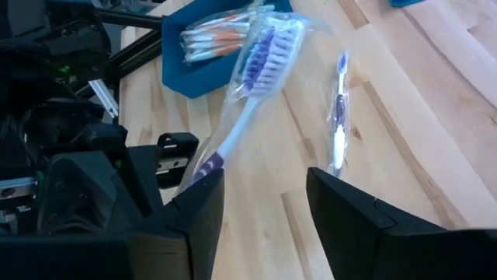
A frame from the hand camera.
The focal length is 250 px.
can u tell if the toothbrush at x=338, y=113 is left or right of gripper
right
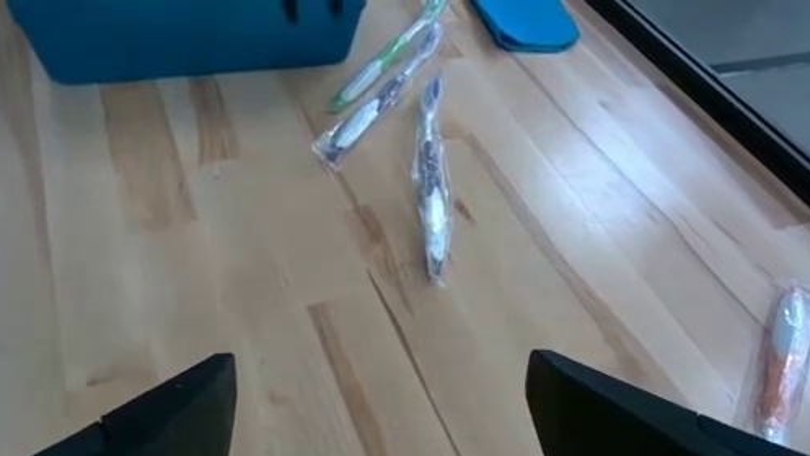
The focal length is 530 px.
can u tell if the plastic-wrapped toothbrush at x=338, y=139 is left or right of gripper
left
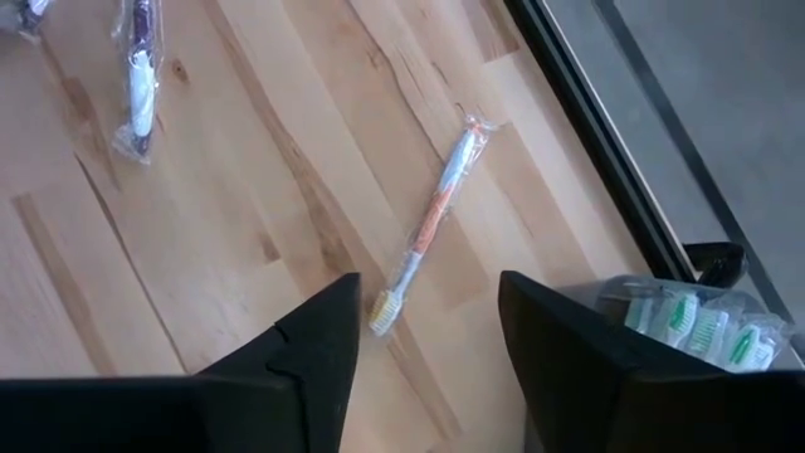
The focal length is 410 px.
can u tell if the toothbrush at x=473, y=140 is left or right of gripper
right
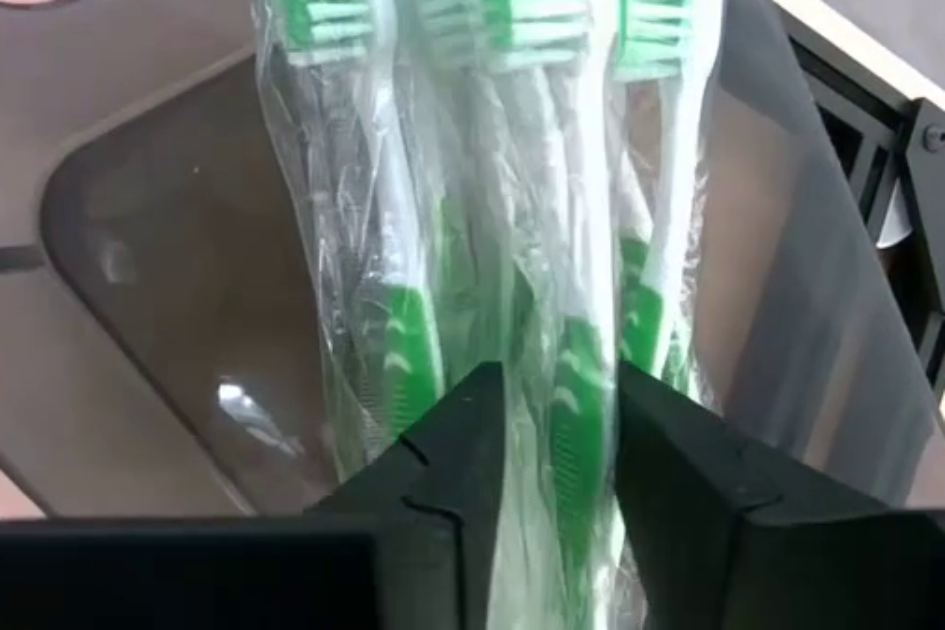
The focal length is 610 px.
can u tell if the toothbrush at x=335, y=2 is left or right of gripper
left
